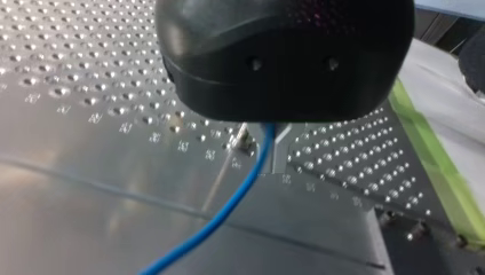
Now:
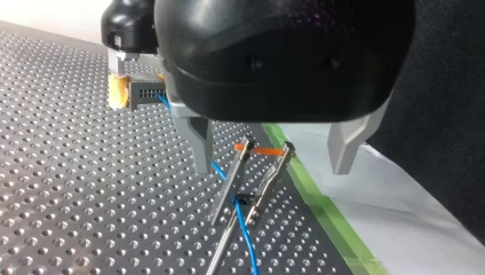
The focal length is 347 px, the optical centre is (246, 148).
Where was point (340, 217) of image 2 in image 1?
[429, 131]
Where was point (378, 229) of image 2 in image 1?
[473, 157]
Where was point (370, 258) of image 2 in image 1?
[454, 173]
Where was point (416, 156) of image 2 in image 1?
out of view
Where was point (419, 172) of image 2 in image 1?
out of view
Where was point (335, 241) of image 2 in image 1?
[416, 146]
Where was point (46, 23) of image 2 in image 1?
out of view
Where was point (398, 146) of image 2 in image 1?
out of view
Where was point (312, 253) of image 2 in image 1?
[386, 144]
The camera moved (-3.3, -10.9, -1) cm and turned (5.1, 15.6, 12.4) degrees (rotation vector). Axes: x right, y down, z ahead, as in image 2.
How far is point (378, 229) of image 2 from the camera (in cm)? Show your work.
In image 1: (473, 157)
Lens distortion: small
With the camera's turn undone = (473, 157) rotated by (-5.1, -15.6, -12.4) degrees = (357, 151)
Parallax in y = 151 − 229 = -78 px
Pixels from centre = 151 − 148 = 3 px
Depth = (focal length × move down − pixels from centre × move ahead) / parallax = (347 × (-10.9) − 3 × (-1)) / (-78) = (-3782.3 − (-3)) / (-78) = -3779.3 / (-78) = 48.5 cm
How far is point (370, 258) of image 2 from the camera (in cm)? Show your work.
In image 1: (454, 173)
Lens distortion: small
With the camera's turn undone = (454, 173) rotated by (-5.1, -15.6, -12.4) degrees = (346, 169)
Parallax in y = 169 − 258 = -89 px
Pixels from centre = 169 − 148 = 21 px
Depth = (focal length × move down − pixels from centre × move ahead) / parallax = (347 × (-10.9) − 21 × (-1)) / (-89) = (-3782.3 − (-21)) / (-89) = -3761.3 / (-89) = 42.3 cm
